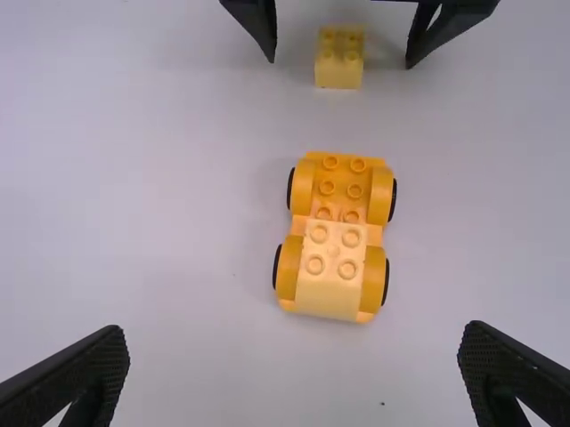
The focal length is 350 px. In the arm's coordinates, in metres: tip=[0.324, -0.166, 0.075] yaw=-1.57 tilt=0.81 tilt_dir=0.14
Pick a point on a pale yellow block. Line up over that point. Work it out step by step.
Pale yellow block: pixel (331, 269)
Spot straight below the gripper: (322, 341)
Error right in the picture ≈ 0.009 m
Error up in the picture ≈ 0.034 m
Picture right, in the arm's axes = (cos(yaw), sin(yaw)) = (cos(-1.57), sin(-1.57)) = (0.001, -1.000)
Picture up, in the arm's axes = (-sin(yaw), cos(yaw)) = (1.000, 0.001)
Move = error right · picture right + error up · picture up = 0.009 · (0.001, -1.000) + 0.034 · (1.000, 0.001) = (0.034, -0.009) m
Target = tip + move = (0.324, -0.166) + (0.034, -0.009) = (0.358, -0.175) m
Length of the move = √(0.034² + (-0.009)²) = 0.035 m
Lined up already (within 0.02 m)? 0.035 ≥ 0.02, so no
